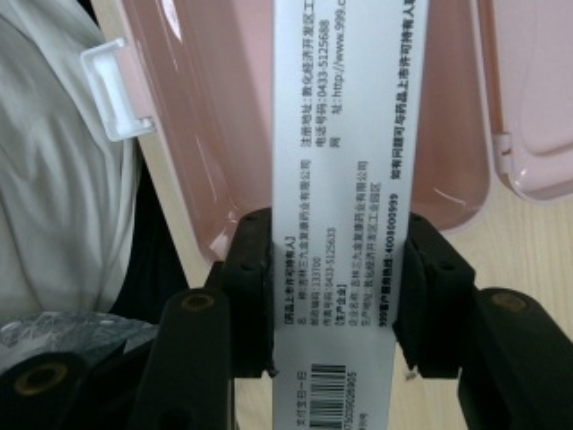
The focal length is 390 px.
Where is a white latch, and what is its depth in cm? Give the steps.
Location: (126, 126)
Edge pixels: (101, 45), (132, 134)
Size in the image = sqrt((132 - 101)^2 + (134 - 45)^2) = 94 px
Actual size ≈ 4.4 cm
Distance = focal length * actual size / size in the image = 390 * 4.4 / 94 = 18.3 cm
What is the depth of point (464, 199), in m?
0.21
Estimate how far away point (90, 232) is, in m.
0.34
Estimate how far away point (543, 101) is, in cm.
21.9
